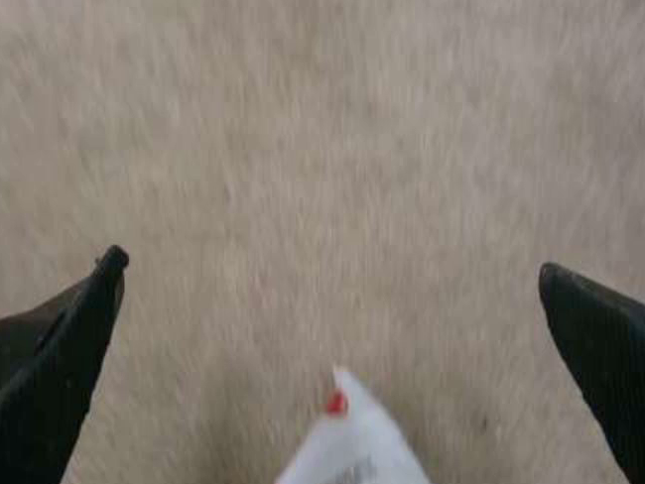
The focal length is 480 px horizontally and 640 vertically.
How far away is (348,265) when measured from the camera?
8.61 inches

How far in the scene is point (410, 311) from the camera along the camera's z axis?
217 millimetres

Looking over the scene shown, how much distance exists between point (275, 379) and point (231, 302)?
0.101ft

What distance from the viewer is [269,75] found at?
24.6cm

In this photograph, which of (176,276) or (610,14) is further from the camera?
(610,14)

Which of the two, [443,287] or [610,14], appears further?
[610,14]

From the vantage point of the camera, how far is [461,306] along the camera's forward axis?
8.81 inches

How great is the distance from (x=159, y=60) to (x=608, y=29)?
29.8 centimetres

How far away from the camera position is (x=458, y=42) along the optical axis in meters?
0.299

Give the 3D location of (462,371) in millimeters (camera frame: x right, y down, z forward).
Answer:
(61, 43, 212)

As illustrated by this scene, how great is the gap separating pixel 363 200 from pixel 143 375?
11.6 cm

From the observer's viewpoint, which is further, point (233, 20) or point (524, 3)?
point (524, 3)

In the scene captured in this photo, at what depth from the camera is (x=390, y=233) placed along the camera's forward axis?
0.230m

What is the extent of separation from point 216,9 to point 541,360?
0.678 ft

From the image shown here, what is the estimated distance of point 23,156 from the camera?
0.196 meters

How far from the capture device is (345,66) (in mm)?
263

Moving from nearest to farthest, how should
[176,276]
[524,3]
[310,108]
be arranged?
[176,276], [310,108], [524,3]

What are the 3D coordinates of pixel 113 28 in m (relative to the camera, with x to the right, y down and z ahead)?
(-0.102, -0.078, 0.234)

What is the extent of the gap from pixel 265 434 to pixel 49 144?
0.425 ft

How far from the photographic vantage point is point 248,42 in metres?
0.252

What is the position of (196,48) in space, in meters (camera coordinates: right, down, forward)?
(-0.063, -0.072, 0.241)

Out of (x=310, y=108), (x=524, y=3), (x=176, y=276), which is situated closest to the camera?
(x=176, y=276)

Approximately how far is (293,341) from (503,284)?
0.104 metres
